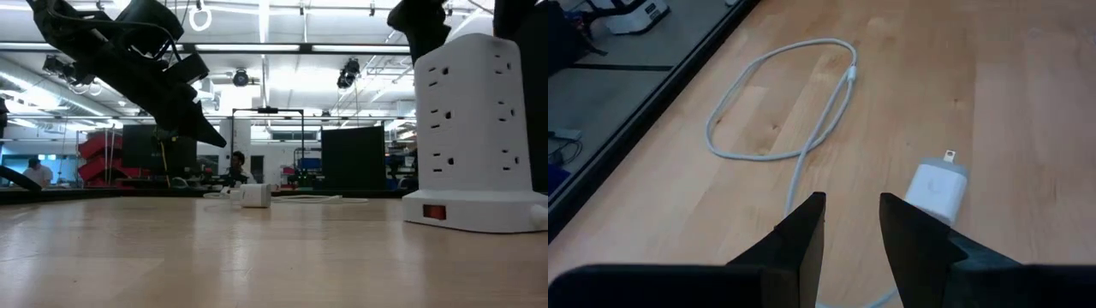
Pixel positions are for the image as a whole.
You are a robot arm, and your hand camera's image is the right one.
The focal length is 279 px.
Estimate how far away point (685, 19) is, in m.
2.551
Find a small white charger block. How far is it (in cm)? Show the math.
Pixel: (937, 188)
Edges: (914, 173), (963, 195)
Size in pixels = sqrt((963 - 914)^2 + (195 - 173)^2) = 54 px
Actual size ≈ 3.5 cm
Distance = focal length * actual size / size in pixels = 279 * 3.5 / 54 = 18.1 cm
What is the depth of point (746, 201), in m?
0.237
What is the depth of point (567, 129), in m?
1.857
